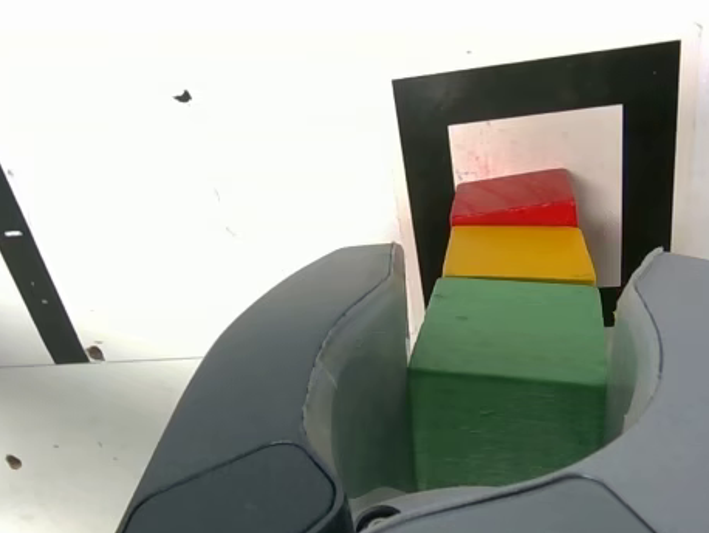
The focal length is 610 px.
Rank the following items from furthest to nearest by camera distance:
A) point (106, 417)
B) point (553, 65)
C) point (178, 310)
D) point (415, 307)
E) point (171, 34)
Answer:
point (106, 417) → point (178, 310) → point (415, 307) → point (171, 34) → point (553, 65)

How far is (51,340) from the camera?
30.2 cm

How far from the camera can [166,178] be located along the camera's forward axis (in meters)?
0.254

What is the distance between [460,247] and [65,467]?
0.276 metres

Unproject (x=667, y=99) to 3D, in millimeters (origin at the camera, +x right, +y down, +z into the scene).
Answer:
(107, -57, 202)

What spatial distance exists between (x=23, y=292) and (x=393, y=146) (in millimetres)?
190

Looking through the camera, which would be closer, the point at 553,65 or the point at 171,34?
the point at 553,65

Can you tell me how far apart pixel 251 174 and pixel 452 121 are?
0.082m

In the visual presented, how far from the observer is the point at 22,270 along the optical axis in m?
0.288

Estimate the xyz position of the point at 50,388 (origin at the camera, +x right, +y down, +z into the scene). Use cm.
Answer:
(-15.5, 6.2, 31.6)

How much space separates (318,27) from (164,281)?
0.421 ft

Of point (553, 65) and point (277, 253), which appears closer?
point (553, 65)

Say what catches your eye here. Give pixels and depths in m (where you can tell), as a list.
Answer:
- green cube (505, 381)
- yellow cube (519, 256): 0.168 m

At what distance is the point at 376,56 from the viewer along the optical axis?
0.218 m

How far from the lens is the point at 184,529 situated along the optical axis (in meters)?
0.066

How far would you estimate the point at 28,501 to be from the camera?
0.358 m

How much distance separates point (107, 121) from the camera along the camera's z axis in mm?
249

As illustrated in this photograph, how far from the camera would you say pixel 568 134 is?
21.4 centimetres
